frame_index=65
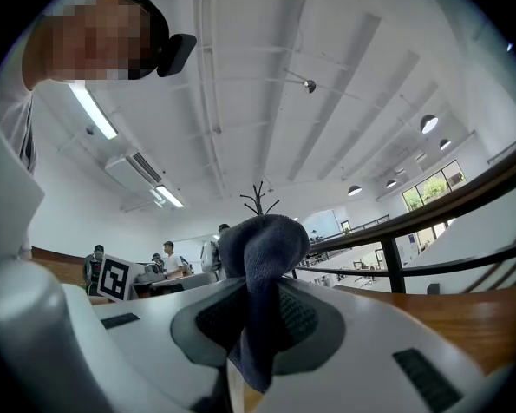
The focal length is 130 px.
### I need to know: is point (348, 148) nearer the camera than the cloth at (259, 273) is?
no

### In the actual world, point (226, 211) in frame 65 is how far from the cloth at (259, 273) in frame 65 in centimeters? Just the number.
561

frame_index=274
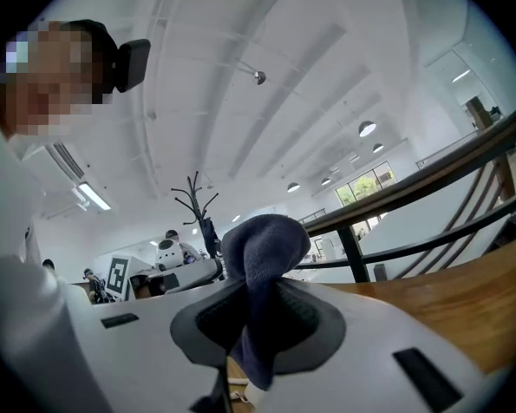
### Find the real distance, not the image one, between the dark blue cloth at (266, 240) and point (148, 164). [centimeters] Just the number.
425

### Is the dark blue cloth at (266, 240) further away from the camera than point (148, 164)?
no

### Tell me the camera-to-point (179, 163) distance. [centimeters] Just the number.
365

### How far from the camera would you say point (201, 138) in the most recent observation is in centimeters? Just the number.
332

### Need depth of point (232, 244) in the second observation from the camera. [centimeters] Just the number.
11

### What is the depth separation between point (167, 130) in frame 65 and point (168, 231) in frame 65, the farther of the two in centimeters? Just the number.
240

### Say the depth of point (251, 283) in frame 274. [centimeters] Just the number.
9

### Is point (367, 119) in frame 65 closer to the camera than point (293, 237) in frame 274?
no

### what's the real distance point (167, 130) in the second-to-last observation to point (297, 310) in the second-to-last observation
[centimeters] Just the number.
373

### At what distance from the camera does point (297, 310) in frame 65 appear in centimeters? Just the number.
6

